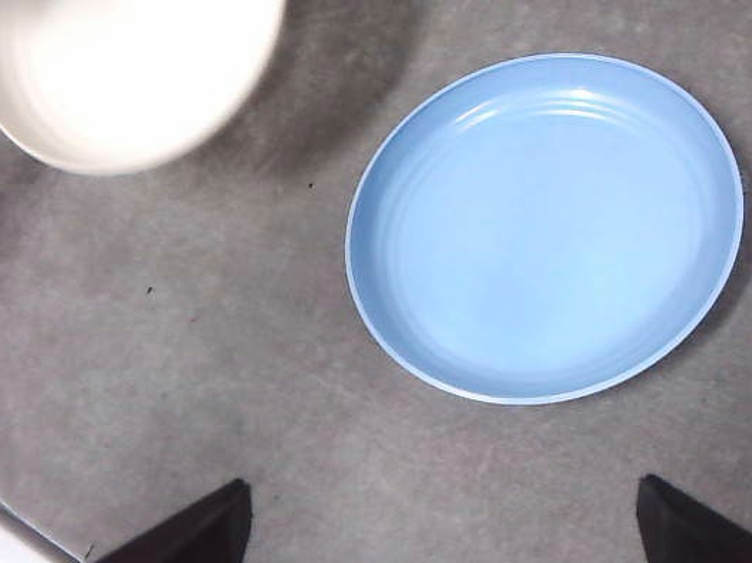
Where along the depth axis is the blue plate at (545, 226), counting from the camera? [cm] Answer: 34.8 cm
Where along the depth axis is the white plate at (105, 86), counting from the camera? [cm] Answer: 40.3 cm
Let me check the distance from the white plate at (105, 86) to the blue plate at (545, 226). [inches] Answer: 11.3 in
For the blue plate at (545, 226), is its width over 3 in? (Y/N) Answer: Y
